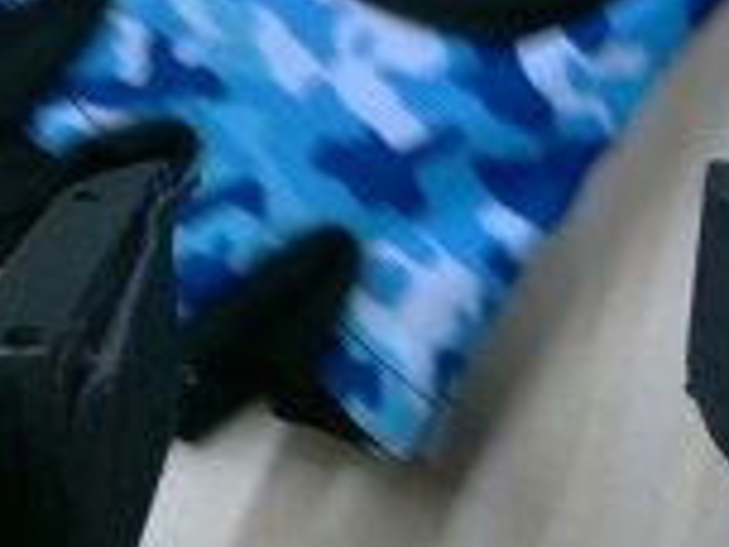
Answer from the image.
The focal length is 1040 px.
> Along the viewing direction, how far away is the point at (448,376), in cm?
Approximately 11.9 cm
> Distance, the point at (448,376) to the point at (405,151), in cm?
Approximately 2.6 cm
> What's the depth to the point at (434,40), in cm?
Approximately 12.1 cm
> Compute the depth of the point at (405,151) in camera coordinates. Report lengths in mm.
Approximately 119 mm
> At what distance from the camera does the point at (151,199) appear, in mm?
Approximately 93 mm
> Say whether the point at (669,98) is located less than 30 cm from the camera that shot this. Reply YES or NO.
YES
